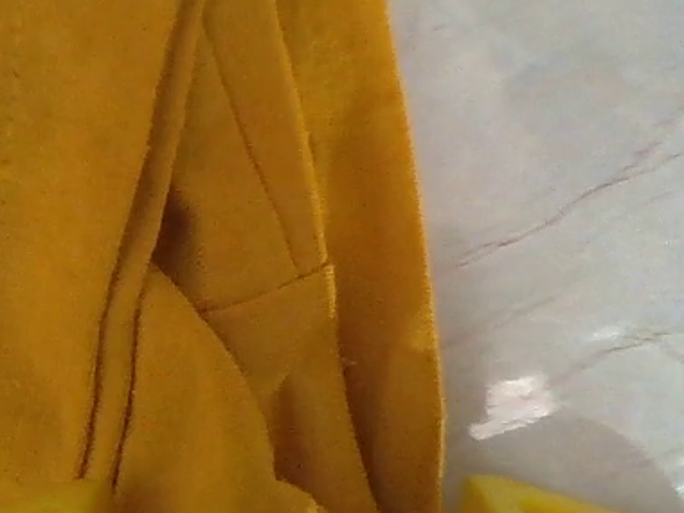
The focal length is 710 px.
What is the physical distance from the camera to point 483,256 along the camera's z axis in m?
0.110

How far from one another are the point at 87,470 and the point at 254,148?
2.01 inches

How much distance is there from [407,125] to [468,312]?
32 millimetres

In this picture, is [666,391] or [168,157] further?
[666,391]

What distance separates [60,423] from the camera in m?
0.098

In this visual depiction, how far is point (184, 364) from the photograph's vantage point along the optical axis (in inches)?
3.70

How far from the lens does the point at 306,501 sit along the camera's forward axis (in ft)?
0.289

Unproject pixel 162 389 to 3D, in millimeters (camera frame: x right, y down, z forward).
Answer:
(-24, 18, 94)

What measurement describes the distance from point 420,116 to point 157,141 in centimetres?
3.8

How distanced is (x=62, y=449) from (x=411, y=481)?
51 millimetres

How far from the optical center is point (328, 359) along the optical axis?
100 mm

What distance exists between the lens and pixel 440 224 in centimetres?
10.8

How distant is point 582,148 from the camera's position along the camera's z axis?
0.107m

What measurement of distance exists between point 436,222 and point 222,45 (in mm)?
41

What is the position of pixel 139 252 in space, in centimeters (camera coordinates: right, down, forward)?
(-2.7, 0.0, 9.4)

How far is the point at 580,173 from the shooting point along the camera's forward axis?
4.26 inches

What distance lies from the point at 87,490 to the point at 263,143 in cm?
4.9

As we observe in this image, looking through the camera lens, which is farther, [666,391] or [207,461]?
[666,391]

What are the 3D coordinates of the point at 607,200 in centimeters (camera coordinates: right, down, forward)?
(3.9, -0.8, 11.0)

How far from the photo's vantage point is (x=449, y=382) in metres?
0.115

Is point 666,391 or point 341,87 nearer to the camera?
point 341,87
